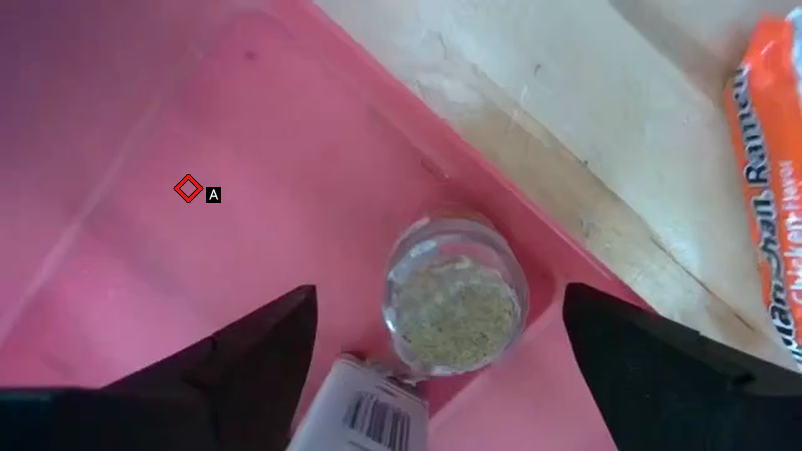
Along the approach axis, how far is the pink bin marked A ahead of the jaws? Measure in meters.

0.059 m

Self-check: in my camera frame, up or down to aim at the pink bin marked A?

Up

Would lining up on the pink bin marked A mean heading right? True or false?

False

